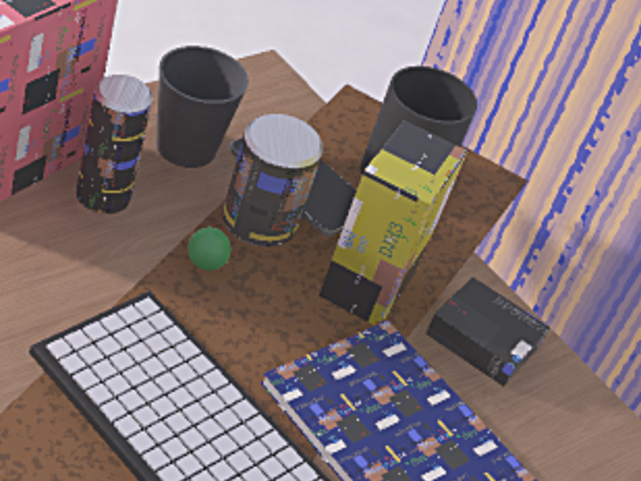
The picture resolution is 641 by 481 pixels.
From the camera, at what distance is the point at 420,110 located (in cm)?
146.9

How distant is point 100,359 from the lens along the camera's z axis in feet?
3.859

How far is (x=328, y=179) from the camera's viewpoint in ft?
4.690

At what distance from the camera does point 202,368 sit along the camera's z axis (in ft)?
3.924

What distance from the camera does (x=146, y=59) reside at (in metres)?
2.523

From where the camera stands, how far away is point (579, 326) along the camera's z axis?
173.3 cm

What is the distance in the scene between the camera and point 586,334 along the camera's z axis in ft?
5.674

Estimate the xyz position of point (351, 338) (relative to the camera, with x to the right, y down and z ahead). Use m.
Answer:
(0.027, 0.088, 1.271)

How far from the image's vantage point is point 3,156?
4.128 feet

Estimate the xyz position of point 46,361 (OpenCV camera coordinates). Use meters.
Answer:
(-0.228, 0.102, 1.162)

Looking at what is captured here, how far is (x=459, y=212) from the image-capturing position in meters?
1.456
